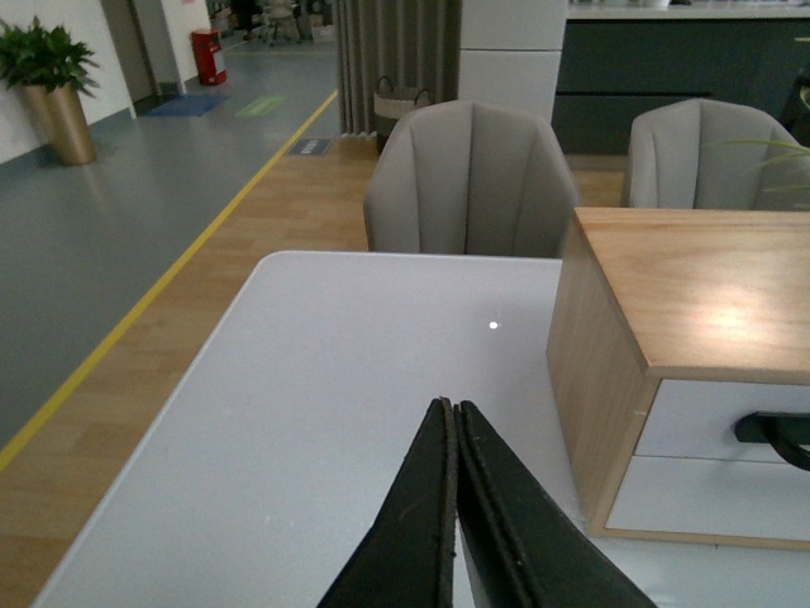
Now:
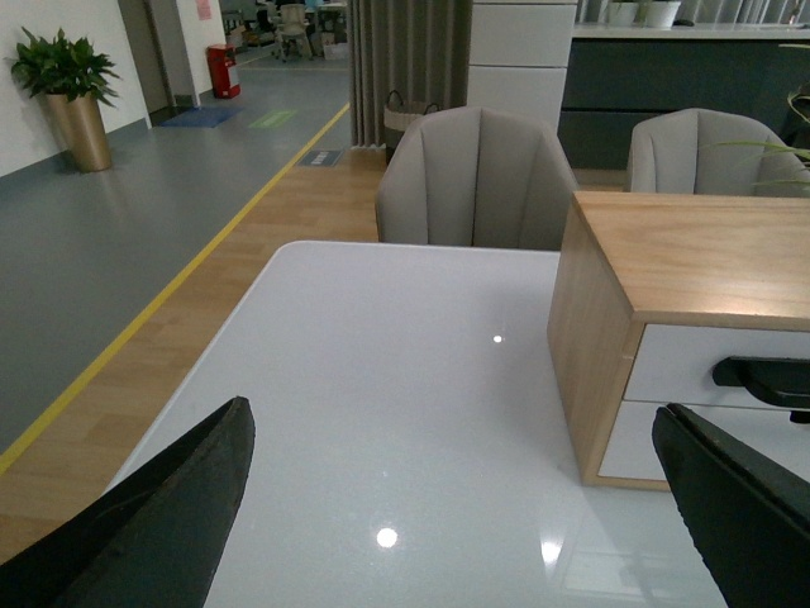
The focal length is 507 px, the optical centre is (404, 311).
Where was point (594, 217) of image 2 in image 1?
[598, 241]
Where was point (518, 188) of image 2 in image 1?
[513, 188]
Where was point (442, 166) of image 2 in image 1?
[433, 167]
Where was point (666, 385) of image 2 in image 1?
[682, 441]
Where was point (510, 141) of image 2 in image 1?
[504, 139]
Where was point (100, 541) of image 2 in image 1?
on the gripper
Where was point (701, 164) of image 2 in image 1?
[704, 157]
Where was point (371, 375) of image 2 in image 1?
[359, 406]
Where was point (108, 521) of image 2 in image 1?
on the gripper
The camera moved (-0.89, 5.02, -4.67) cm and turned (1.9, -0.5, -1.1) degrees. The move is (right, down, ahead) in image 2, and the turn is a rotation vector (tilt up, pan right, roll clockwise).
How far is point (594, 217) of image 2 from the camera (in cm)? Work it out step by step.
Same point in image 1: (598, 241)
Lens distortion: small
Corrected for the turn = (598, 241) rotated by (-1.9, 0.5, 1.1) degrees = (603, 262)
Parallax in y = 262 − 217 = 45 px
Pixels from centre = 262 − 311 = -49 px
Depth = (focal length × move down − pixels from centre × move ahead) / parallax = (507 × 5.02 − (-49) × (-4.67)) / 45 = (2545.14 − 228.83) / 45 = 2316.31 / 45 = 51.5 cm
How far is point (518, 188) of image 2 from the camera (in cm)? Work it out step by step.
Same point in image 1: (513, 188)
Lens distortion: small
Corrected for the turn = (513, 188) rotated by (-1.9, 0.5, 1.1) degrees = (519, 208)
Parallax in y = 208 − 188 = 20 px
Pixels from centre = 208 − 311 = -103 px
Depth = (focal length × move down − pixels from centre × move ahead) / parallax = (507 × 5.02 − (-103) × (-4.67)) / 20 = (2545.14 − 481.01) / 20 = 2064.13 / 20 = 103.2 cm
